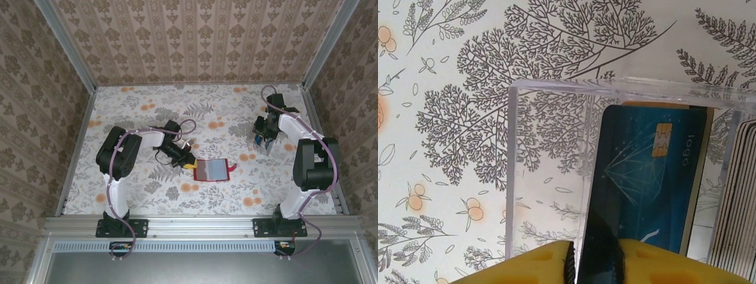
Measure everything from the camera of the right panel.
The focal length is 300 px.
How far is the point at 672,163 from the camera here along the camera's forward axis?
0.10 metres

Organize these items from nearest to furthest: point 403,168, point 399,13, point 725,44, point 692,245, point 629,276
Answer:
1. point 629,276
2. point 725,44
3. point 692,245
4. point 399,13
5. point 403,168

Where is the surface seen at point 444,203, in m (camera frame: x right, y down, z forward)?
(-0.078, 0.040, 0.200)

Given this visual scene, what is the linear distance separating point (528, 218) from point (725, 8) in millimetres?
147

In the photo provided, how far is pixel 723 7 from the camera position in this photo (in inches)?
4.77

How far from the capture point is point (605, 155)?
0.08 m

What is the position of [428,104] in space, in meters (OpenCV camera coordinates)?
(-0.084, -0.023, 0.188)

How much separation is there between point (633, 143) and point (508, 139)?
10.1cm

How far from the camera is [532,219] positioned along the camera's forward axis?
0.18 meters

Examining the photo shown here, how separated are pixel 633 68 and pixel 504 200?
106 mm

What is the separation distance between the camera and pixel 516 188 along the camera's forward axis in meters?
0.18

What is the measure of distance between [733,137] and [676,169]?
0.05 metres

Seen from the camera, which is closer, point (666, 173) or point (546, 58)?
point (666, 173)

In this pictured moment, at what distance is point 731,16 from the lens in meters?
0.12

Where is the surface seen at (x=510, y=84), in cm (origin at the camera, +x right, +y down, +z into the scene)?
(-3.0, -3.1, 16.5)

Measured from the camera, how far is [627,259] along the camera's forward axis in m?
0.07

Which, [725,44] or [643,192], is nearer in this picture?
[643,192]

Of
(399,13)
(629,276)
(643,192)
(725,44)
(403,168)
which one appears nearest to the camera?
(629,276)

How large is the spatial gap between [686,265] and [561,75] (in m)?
0.11

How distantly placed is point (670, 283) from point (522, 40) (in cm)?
13.1

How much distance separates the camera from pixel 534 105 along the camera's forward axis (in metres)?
0.16

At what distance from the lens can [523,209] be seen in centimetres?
17.9
